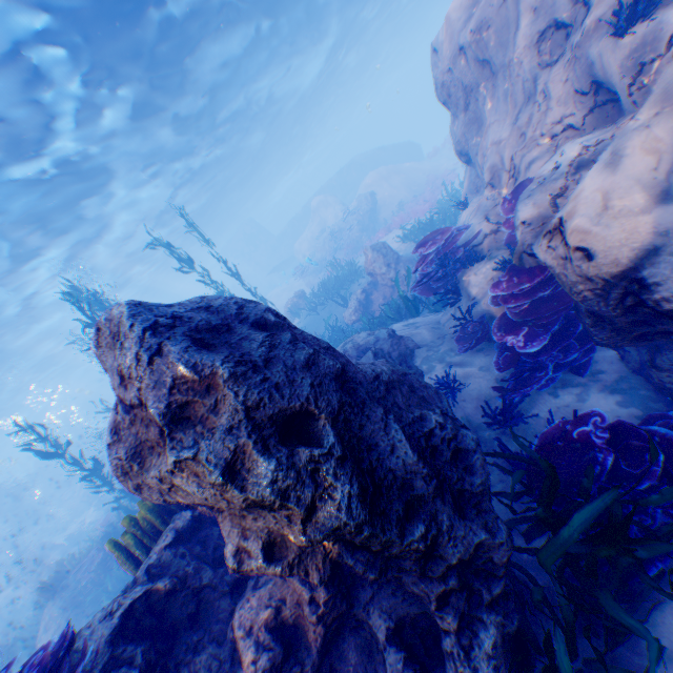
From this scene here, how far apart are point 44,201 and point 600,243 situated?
19.7 meters

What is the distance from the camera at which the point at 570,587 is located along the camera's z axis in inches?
109

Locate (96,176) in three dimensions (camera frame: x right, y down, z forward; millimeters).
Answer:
(-11458, -7647, 16047)

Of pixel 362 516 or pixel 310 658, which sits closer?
pixel 362 516

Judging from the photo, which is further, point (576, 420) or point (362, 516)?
point (576, 420)

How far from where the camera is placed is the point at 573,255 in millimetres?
3629

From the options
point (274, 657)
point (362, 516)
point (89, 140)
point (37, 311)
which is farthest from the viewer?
point (37, 311)

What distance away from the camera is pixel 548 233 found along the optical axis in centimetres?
416

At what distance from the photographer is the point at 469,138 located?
8.76 meters

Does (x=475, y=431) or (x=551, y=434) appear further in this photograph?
(x=475, y=431)

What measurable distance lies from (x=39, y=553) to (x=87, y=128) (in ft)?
74.4

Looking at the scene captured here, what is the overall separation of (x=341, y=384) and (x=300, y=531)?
1294mm

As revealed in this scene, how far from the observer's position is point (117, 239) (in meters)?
23.6

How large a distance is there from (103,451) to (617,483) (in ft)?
164

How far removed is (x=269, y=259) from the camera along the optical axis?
4512cm

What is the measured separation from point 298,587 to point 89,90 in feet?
53.7

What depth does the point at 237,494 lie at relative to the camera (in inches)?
91.1

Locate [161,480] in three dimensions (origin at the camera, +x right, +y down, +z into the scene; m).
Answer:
(-1.35, 1.11, 2.60)

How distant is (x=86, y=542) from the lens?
18.8 meters

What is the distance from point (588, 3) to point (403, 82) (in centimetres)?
8570

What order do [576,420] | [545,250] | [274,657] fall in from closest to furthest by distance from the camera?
[274,657]
[576,420]
[545,250]

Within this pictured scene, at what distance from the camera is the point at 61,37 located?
966 centimetres

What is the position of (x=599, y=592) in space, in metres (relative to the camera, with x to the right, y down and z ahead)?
(2.05, 2.00, 2.62)
